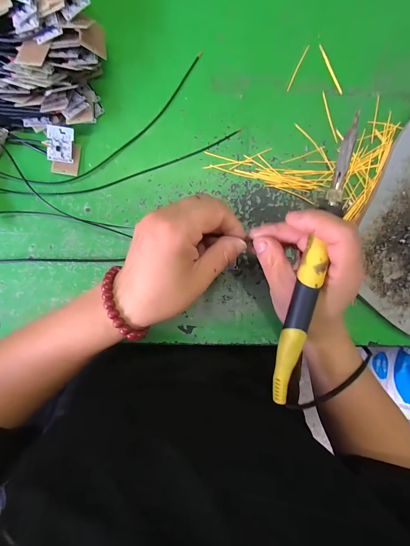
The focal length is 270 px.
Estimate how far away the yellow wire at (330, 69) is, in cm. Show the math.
Edge pixels: (319, 44), (341, 95)
True size ≈ 6.0 cm
Apparent size = sqrt((341 - 319)^2 + (95 - 44)^2) = 56 px
Distance from the camera = focal length * true size / apparent size = 270 * 6.0 / 56 = 28.9 cm
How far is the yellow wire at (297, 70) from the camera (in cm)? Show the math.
Edge pixels: (308, 45), (286, 92)
True size ≈ 5.5 cm
Apparent size = sqrt((308 - 286)^2 + (92 - 45)^2) = 52 px
Distance from the camera = focal length * true size / apparent size = 270 * 5.5 / 52 = 28.6 cm
